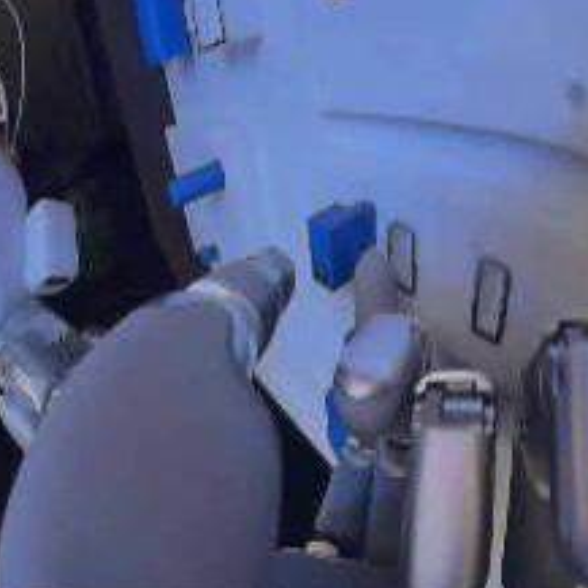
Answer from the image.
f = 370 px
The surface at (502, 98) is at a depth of 0.08 meters.
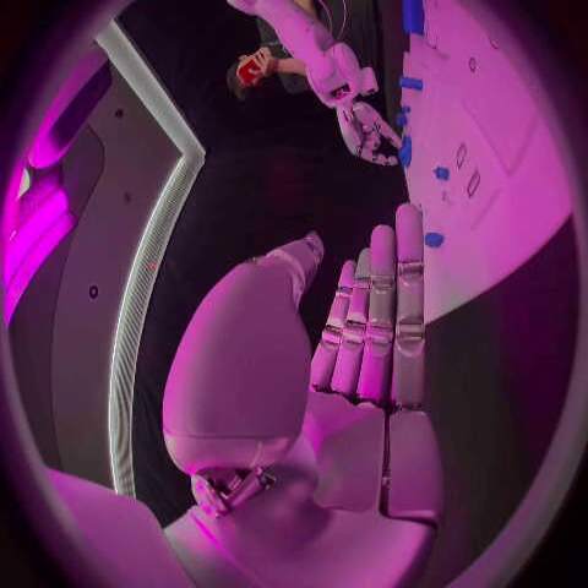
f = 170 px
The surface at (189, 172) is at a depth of 1.38 meters.
